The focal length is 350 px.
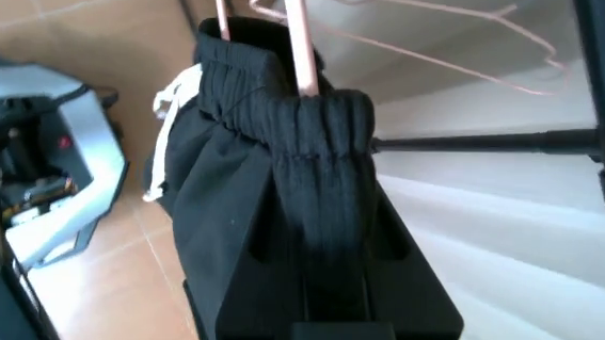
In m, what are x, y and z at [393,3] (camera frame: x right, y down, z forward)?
(0.208, -0.384, 0.789)

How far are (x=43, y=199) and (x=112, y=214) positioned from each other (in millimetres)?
247

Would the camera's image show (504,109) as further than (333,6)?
No

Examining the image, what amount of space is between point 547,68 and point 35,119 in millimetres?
1167

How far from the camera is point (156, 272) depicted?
124.6 centimetres

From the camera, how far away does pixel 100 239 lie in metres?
1.166

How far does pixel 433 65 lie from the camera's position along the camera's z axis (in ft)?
2.493

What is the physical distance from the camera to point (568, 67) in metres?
0.504

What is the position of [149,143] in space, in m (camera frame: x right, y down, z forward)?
(-0.545, -0.094, 1.190)

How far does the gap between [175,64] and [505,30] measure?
3.321ft

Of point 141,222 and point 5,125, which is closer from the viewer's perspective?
point 5,125

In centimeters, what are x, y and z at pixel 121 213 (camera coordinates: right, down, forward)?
(-64.6, 15.6, 118.3)

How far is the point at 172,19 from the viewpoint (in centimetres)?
117.2

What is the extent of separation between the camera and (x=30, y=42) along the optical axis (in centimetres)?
103.7

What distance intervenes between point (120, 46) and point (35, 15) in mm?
256

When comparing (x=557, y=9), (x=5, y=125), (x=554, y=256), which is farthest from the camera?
(x=5, y=125)

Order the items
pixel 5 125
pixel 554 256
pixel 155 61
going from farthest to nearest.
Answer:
pixel 155 61 > pixel 5 125 > pixel 554 256

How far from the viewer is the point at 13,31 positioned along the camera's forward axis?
1.018m

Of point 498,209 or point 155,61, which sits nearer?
point 498,209

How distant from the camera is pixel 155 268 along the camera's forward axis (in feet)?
4.083

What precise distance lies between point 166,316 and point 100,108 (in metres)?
0.812

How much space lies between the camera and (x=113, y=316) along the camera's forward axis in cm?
121.0

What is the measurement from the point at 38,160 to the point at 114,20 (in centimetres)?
52.9
